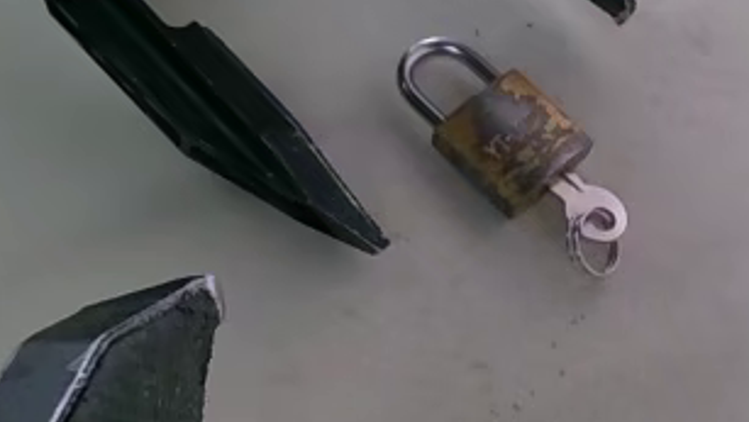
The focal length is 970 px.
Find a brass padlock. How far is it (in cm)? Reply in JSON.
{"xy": [513, 142], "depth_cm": 19.7}
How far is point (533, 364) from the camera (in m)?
0.188
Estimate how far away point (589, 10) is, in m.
0.226
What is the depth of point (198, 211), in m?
0.191
